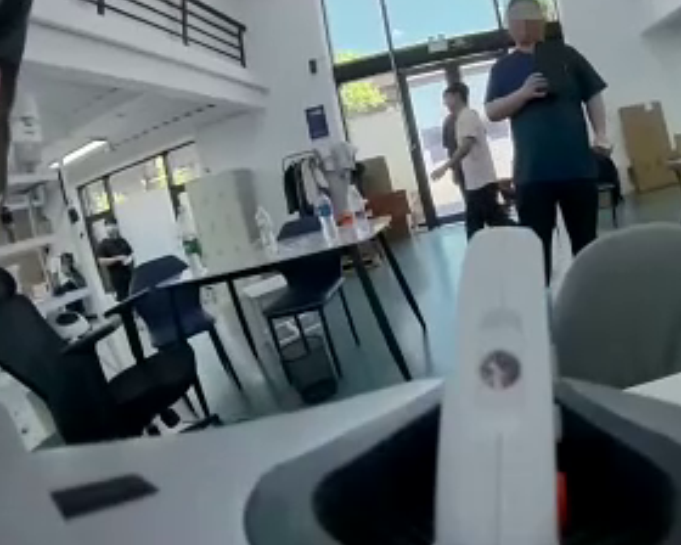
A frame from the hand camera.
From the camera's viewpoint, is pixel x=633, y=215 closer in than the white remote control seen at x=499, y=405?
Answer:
no
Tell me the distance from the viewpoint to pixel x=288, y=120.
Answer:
around 506.7 cm
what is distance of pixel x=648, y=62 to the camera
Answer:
around 308.8 cm
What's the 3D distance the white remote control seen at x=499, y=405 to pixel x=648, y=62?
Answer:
around 556.1 cm
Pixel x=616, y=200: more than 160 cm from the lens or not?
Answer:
yes
